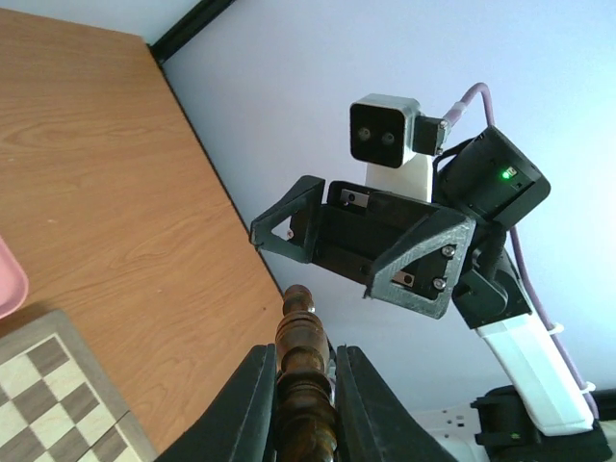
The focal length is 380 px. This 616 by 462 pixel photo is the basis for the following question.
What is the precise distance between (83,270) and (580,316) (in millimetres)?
847

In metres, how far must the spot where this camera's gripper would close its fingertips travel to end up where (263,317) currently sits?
0.671

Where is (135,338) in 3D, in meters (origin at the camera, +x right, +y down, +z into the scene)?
(-0.228, 0.142, 0.503)

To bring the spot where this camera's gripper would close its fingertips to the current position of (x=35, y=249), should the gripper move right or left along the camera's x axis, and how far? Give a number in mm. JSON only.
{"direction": "left", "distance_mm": 318}

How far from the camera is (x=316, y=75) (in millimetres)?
741

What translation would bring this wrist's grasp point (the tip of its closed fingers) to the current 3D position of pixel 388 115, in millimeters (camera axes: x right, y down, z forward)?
(53, -109, 143)

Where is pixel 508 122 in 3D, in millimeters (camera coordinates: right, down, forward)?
(360, -194, 658)

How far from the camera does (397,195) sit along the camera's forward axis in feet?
0.835

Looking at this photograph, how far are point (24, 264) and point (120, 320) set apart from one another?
5.19 inches

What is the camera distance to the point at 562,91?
0.619m

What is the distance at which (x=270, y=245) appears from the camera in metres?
0.243

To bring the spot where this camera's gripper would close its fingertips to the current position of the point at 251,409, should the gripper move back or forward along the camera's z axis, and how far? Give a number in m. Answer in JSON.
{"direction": "back", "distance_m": 0.033}

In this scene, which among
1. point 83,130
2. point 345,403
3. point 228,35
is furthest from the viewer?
point 228,35

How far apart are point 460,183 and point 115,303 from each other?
44.6cm

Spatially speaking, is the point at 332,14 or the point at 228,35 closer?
the point at 332,14

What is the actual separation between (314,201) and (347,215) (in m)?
0.031

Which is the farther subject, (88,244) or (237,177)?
(237,177)

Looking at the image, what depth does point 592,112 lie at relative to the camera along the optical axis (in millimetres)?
613

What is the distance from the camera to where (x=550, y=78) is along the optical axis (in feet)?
2.030

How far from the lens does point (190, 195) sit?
700mm

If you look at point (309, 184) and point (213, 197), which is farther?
point (213, 197)

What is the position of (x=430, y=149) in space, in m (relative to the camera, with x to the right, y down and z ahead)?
(0.081, -0.054, 0.242)

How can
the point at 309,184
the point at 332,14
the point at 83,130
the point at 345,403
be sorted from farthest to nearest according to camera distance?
1. the point at 332,14
2. the point at 83,130
3. the point at 309,184
4. the point at 345,403

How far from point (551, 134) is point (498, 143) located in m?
0.463

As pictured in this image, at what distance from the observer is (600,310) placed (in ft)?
2.271

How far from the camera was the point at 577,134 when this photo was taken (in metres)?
0.628

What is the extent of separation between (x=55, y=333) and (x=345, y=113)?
1.966ft
